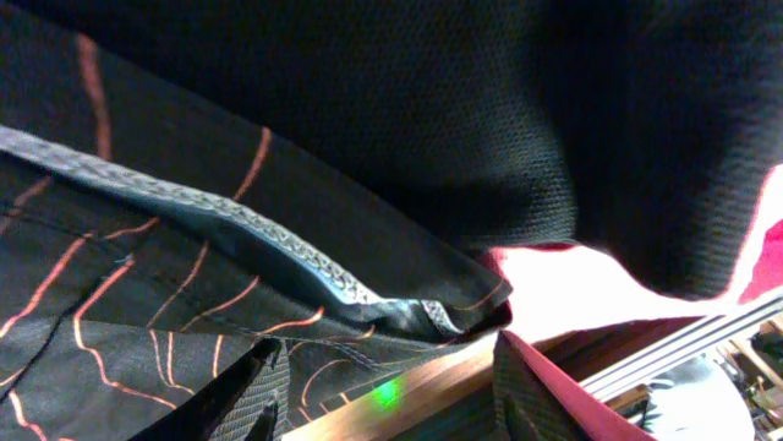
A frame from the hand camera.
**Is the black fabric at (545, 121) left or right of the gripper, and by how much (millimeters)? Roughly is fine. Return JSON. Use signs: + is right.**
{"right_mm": 22}

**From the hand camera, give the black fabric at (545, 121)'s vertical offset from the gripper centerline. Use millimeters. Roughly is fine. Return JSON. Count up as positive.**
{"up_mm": 61}

